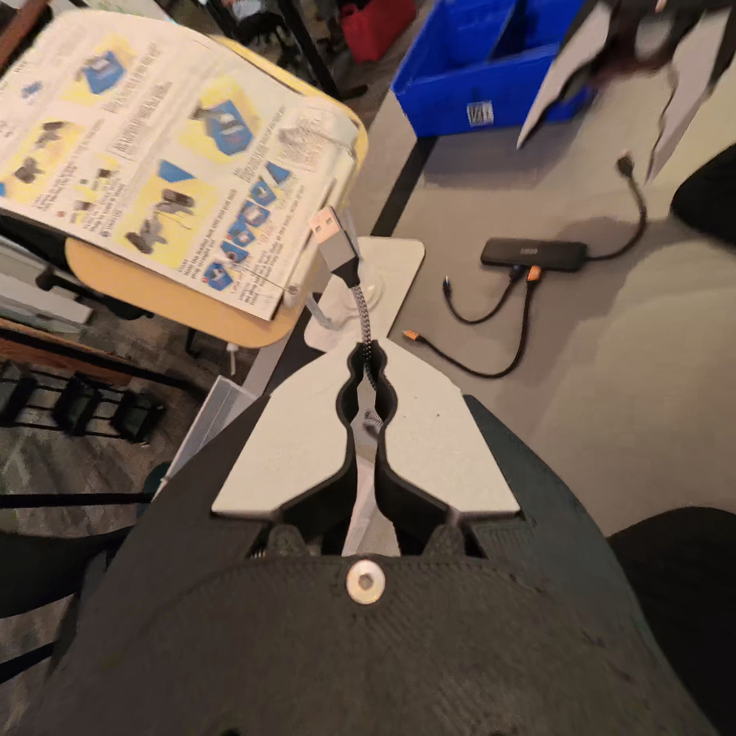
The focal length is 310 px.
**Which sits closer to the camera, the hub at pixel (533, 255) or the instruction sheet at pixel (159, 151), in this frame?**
instruction sheet

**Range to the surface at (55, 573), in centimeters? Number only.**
92.5

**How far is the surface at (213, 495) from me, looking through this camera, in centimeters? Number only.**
6.6

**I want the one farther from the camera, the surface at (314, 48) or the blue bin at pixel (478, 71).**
surface at (314, 48)

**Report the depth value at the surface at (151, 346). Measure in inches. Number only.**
93.0

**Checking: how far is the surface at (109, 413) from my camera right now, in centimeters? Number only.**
236.0

